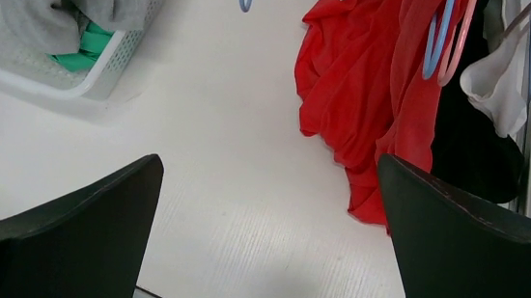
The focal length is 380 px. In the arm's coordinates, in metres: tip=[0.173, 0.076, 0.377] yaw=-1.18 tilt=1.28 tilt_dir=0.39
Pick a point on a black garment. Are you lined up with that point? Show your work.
Black garment: pixel (473, 145)
Going straight down, the gripper lands at: (279, 243)
Offset right in the image ≈ 0.254 m
Offset up in the image ≈ 0.115 m
Image right, in the arm's axes = (cos(yaw), sin(yaw)) = (cos(-1.18), sin(-1.18)) = (0.381, -0.925)
Image up, in the arm's axes = (-sin(yaw), cos(yaw)) = (0.925, 0.381)
Move = offset right × image right + offset up × image up = 0.254 × (0.381, -0.925) + 0.115 × (0.925, 0.381) = (0.203, -0.191) m
New position = tip + move = (0.173, 0.076) + (0.203, -0.191) = (0.376, -0.115) m
Length of the move = √(0.203² + (-0.191)²) = 0.279 m
Lined up (within 0.02 m)? 0.279 ≥ 0.02, so no
